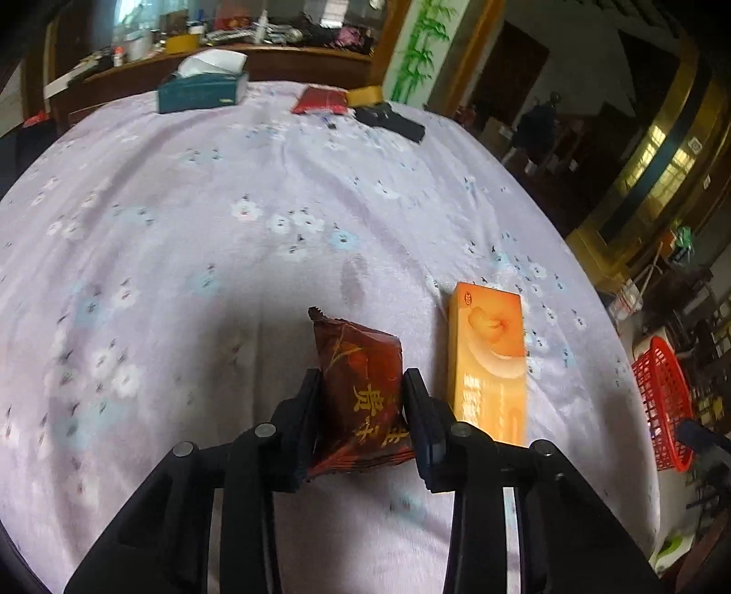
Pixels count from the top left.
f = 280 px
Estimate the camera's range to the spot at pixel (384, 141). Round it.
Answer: 34 cm
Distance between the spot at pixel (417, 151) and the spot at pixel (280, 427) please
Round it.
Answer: 38 cm
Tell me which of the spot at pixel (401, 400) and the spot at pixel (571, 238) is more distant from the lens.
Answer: the spot at pixel (571, 238)
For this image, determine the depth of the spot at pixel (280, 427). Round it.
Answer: 8 cm
